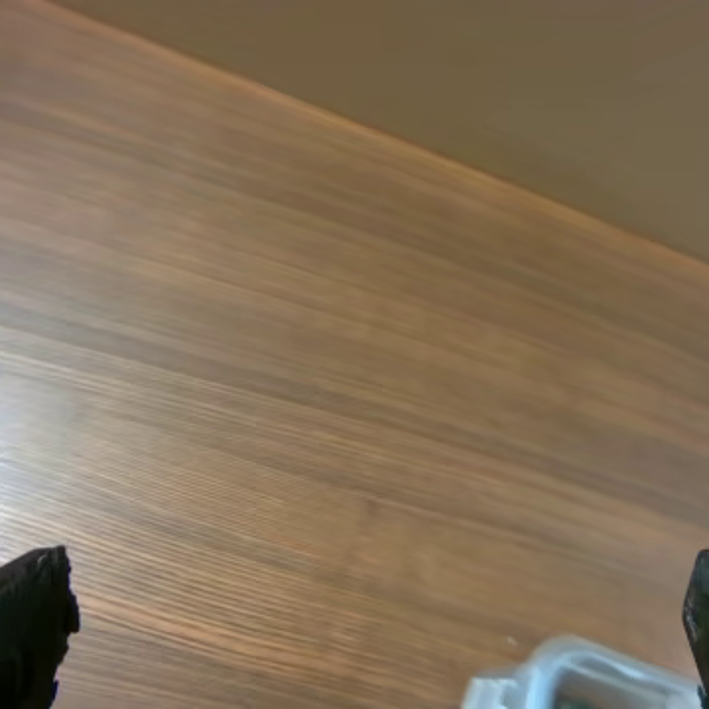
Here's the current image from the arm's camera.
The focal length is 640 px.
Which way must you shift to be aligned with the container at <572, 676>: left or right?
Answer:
right
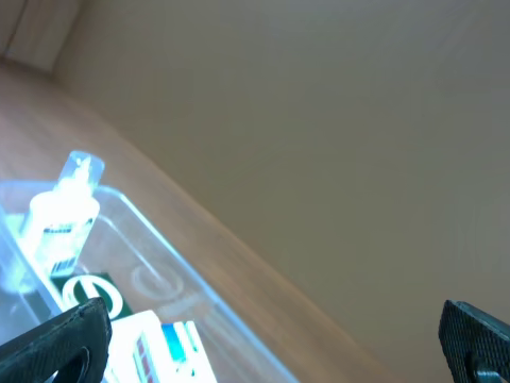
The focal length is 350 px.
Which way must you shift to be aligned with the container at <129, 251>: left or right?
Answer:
left
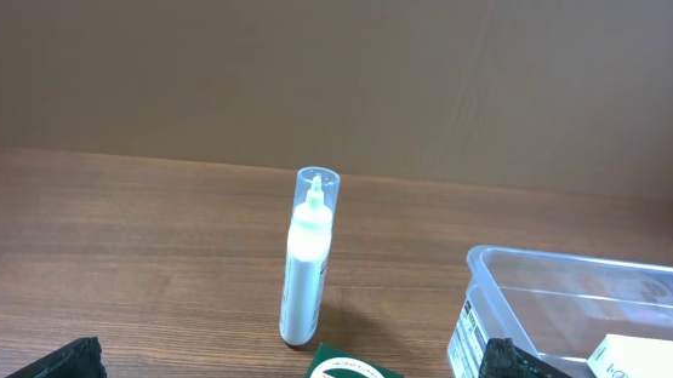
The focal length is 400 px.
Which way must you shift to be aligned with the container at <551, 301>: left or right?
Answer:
right
